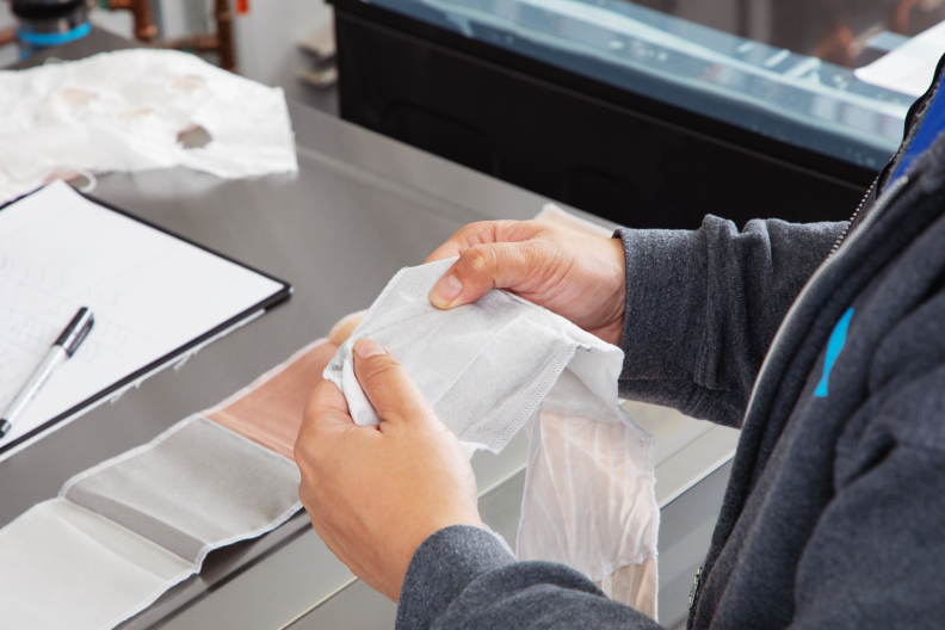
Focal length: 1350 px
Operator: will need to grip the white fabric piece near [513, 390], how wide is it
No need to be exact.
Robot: Around 103 mm
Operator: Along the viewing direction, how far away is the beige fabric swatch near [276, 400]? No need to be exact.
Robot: Around 877 mm
